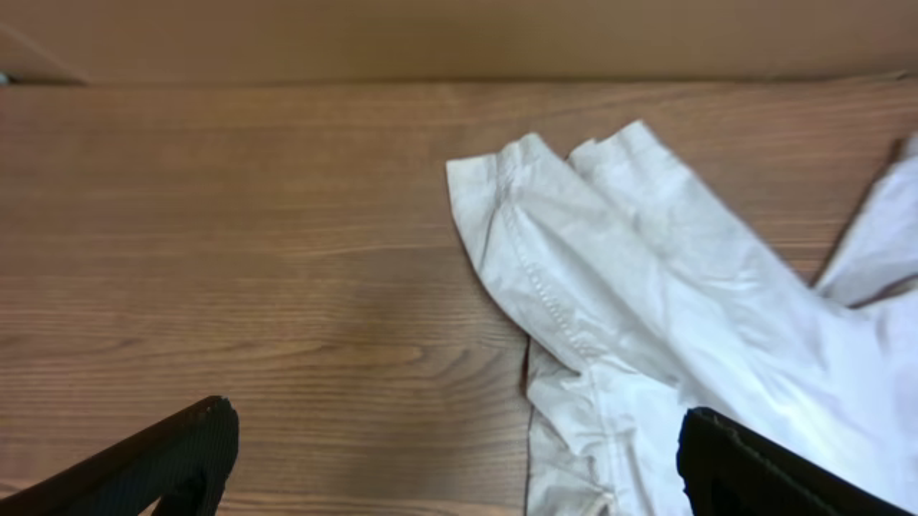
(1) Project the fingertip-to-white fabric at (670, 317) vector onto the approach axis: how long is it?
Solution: 0.248 m.
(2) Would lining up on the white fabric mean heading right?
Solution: Yes.
